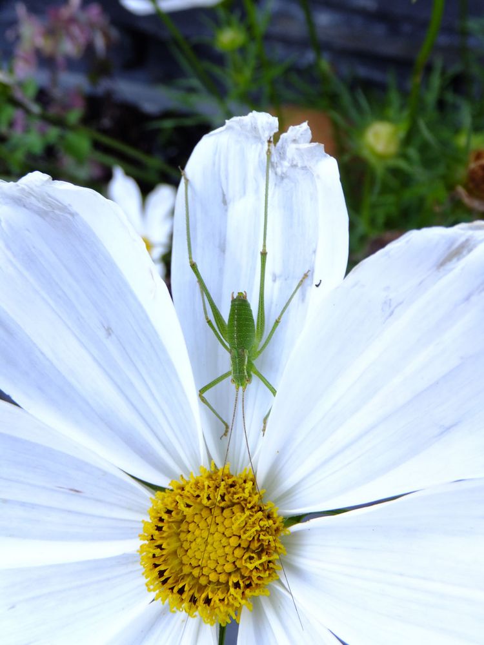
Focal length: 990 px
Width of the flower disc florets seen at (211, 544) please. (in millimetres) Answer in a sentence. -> It measures about 15 mm.
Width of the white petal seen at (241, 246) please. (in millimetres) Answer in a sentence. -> It measures about 17 mm.
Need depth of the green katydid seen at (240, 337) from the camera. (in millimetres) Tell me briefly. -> About 98 mm from the camera.
